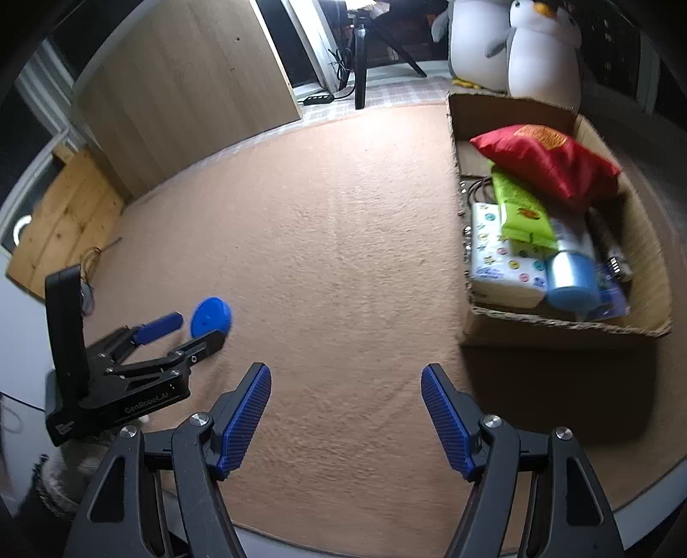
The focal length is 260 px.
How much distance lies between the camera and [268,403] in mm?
191

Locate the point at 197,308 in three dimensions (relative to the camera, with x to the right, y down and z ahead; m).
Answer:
(-0.153, 0.012, 0.246)

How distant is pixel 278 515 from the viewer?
0.484 feet

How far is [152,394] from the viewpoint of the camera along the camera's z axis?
0.131 meters

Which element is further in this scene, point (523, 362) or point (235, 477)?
point (235, 477)

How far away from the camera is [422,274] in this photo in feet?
0.659

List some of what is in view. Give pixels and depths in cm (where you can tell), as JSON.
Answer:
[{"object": "green pack", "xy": [521, 213], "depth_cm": 14.4}, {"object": "power strip", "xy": [318, 100], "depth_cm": 41.7}, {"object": "disc", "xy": [211, 316], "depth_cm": 23.6}, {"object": "red bag", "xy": [547, 159], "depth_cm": 12.2}, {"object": "blue roll", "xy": [573, 279]}, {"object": "cardboard box", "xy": [557, 324], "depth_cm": 9.3}]

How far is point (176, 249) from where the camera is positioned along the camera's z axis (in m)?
0.334

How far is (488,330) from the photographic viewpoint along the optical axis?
12.3 cm

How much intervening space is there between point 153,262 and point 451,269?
42.6 cm

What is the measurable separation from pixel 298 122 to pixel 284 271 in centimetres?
33.3

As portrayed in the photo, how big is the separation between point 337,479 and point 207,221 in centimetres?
35.5

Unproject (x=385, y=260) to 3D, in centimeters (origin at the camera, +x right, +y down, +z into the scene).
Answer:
(3.4, -3.1, 21.6)

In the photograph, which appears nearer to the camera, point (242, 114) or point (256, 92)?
point (256, 92)

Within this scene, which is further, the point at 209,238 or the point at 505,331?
the point at 209,238

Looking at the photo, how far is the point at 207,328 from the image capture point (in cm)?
23.2

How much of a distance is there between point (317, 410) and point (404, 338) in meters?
0.082

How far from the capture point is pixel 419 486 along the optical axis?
0.135 meters
